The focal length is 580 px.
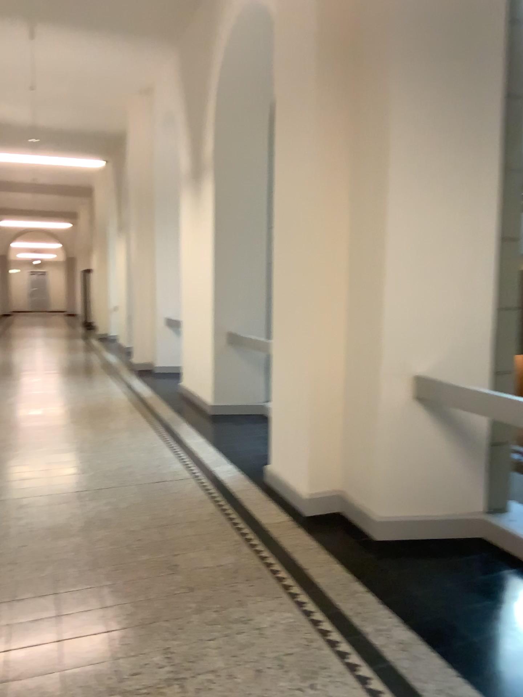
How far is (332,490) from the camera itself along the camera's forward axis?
3744 mm

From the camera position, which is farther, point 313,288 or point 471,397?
point 313,288

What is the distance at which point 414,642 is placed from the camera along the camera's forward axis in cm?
236

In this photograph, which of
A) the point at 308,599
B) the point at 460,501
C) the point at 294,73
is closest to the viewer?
the point at 308,599

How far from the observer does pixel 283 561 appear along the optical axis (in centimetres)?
305

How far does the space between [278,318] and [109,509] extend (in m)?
1.71

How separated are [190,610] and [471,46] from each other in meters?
3.20

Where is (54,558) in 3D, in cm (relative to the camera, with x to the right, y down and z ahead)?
(-110, 112, 307)

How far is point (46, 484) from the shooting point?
13.6ft

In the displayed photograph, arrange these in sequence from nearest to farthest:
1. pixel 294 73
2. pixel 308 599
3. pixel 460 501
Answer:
1. pixel 308 599
2. pixel 460 501
3. pixel 294 73

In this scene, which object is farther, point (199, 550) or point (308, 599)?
point (199, 550)

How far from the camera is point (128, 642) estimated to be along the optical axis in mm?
2346

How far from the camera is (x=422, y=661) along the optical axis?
7.36 ft

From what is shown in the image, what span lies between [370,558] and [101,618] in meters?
1.41

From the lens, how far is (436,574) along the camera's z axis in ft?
9.55

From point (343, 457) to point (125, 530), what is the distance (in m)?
1.42

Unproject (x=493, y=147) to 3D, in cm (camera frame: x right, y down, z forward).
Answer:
(127, -110, 320)

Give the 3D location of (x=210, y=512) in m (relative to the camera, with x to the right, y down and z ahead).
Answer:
(-0.34, 1.06, 3.72)

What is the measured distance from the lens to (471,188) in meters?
3.21

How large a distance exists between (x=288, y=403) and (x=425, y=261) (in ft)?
4.33

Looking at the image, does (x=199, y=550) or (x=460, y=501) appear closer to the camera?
(x=199, y=550)

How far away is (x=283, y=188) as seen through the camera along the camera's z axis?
3.90m

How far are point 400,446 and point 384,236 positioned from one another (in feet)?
3.94
